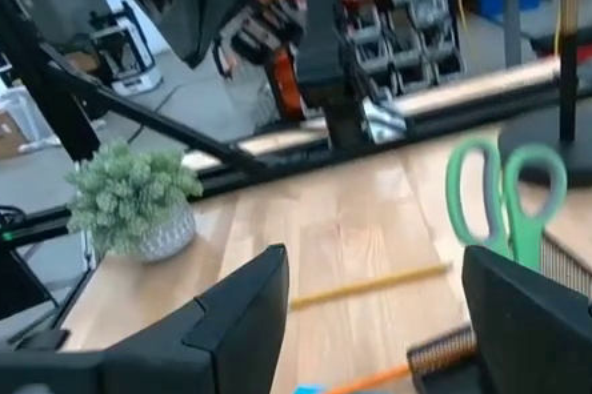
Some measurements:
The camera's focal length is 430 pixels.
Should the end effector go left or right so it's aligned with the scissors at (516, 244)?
Going by the photo, right.

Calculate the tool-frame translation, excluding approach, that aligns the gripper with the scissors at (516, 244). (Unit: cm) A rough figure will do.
Shift 10 centimetres to the right and 7 centimetres down.

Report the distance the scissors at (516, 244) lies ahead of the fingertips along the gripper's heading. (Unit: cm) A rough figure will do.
Estimated 14 centimetres.

